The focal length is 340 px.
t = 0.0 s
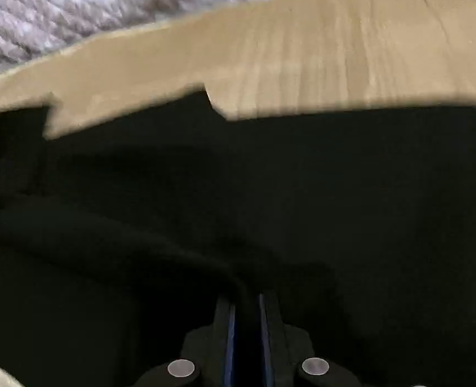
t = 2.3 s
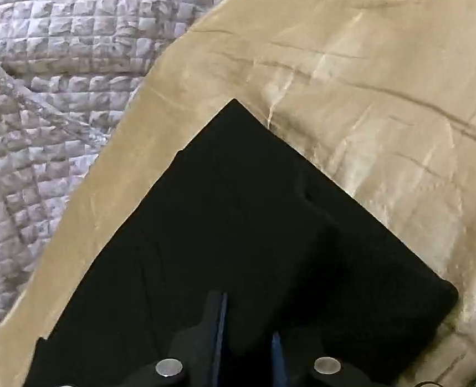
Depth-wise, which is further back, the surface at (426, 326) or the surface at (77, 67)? The surface at (77, 67) is deeper.
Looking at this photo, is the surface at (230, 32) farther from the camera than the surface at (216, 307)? yes
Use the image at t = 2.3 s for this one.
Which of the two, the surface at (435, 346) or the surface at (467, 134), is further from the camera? The surface at (467, 134).
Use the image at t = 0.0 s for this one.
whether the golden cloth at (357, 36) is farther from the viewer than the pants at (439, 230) yes
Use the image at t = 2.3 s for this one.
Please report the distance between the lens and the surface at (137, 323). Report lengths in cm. Roughly 17.1 centimetres.
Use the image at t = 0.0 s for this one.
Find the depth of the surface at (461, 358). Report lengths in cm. That's 10.5 centimetres.
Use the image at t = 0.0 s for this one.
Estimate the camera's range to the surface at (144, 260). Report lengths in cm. Estimated at 16.7 centimetres.
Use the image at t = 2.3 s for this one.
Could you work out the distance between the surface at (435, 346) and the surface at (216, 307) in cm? Close to 7.2 centimetres.
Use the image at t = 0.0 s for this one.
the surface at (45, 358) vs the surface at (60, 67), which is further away That would be the surface at (60, 67).
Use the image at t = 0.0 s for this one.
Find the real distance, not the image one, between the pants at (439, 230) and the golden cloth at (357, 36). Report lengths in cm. It comes to 19.8 centimetres.
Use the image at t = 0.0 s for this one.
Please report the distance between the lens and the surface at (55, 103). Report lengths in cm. 38.0 centimetres from the camera.
